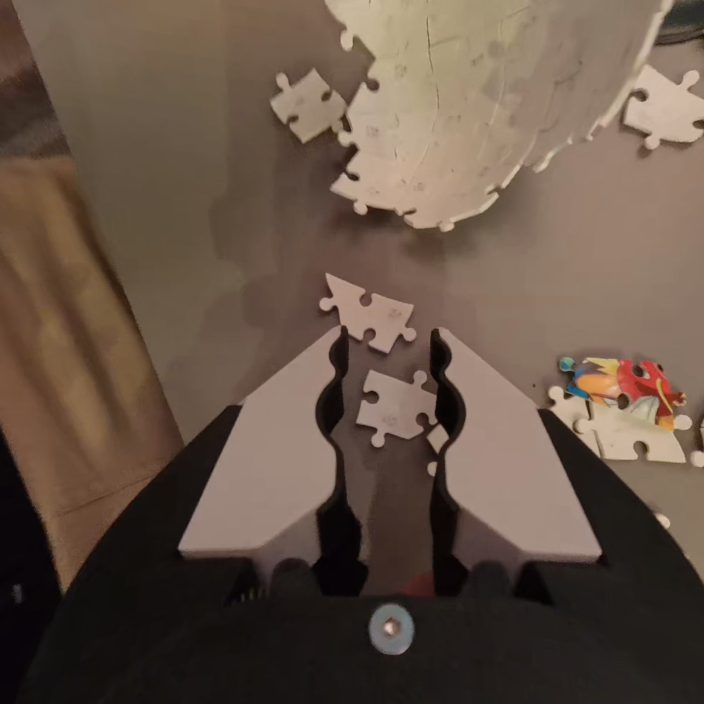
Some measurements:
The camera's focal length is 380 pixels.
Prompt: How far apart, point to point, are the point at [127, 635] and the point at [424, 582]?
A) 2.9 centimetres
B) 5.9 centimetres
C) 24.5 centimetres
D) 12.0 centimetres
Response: D) 12.0 centimetres

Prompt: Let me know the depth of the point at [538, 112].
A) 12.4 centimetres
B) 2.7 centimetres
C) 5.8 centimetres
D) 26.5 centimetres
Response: A) 12.4 centimetres

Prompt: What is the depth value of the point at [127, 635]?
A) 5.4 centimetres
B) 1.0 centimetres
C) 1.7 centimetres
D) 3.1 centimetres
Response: A) 5.4 centimetres

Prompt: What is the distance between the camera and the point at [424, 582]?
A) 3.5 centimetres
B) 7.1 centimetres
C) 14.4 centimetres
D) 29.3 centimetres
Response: C) 14.4 centimetres

